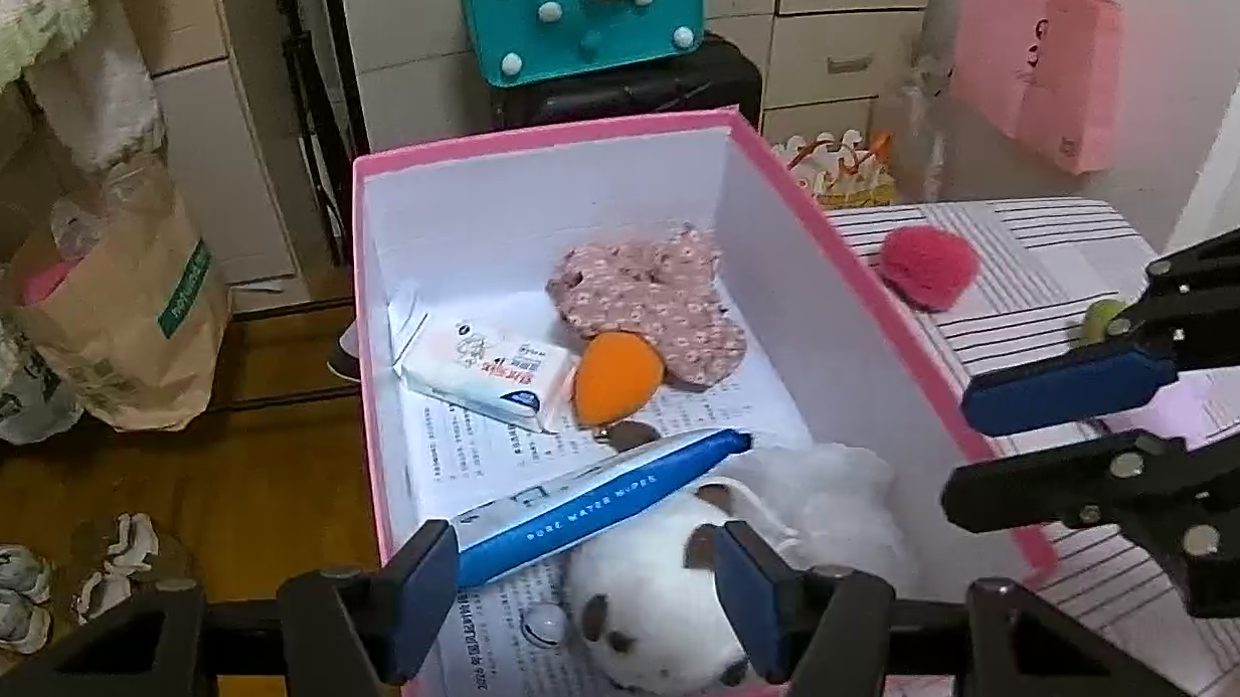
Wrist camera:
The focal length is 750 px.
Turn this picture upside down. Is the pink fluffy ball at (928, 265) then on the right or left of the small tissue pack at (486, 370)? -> left
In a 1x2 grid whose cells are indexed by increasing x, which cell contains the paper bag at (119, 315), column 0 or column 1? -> column 0
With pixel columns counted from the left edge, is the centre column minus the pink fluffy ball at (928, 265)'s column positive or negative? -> negative
